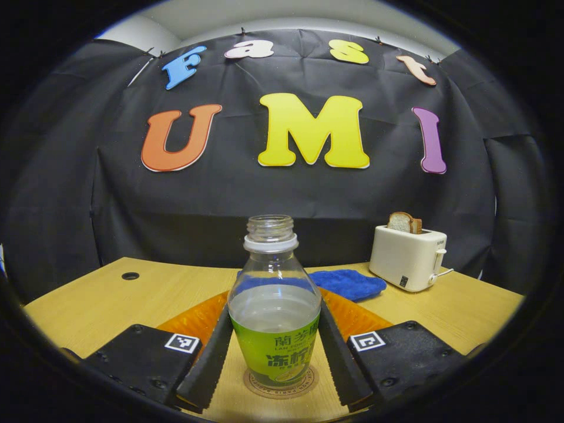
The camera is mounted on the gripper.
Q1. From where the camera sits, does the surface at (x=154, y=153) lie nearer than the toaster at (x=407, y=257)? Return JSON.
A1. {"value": false}

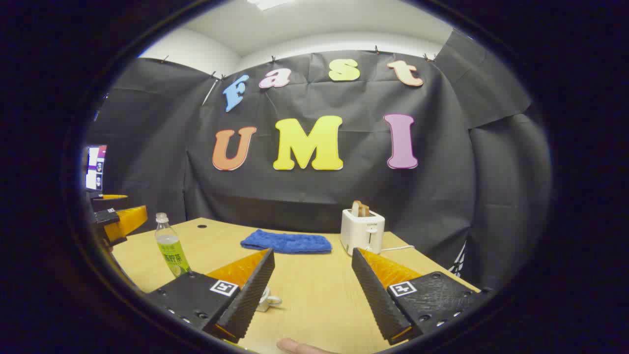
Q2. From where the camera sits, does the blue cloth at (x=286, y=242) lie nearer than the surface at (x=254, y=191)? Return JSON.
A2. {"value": true}

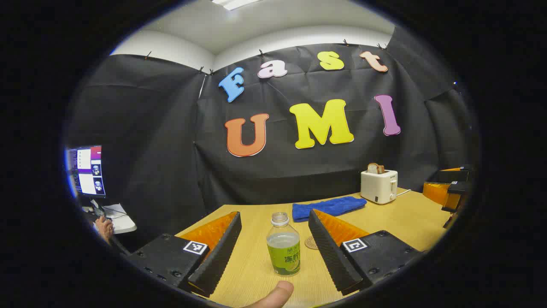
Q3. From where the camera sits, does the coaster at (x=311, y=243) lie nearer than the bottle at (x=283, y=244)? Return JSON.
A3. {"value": false}

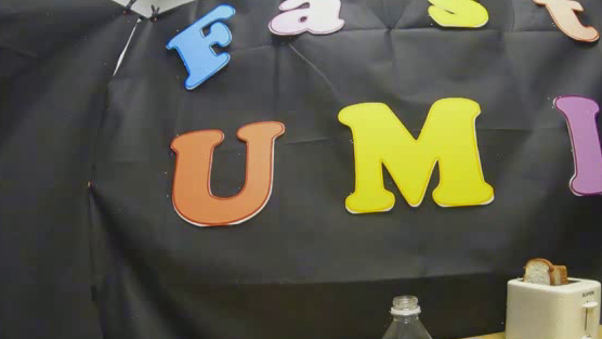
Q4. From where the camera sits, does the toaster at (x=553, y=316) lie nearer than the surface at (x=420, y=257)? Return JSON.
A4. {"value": true}

